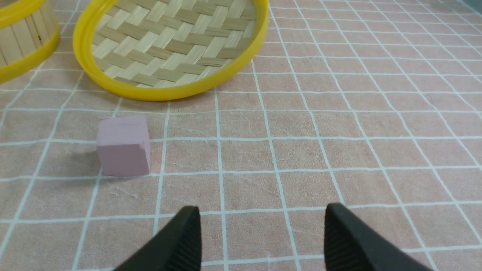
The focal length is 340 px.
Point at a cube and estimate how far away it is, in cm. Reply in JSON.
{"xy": [122, 134], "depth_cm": 25.9}
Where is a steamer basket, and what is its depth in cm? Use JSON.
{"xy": [161, 48], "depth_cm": 40.2}
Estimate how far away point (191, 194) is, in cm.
26.4
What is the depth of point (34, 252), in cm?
22.2
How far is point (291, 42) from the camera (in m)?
0.468
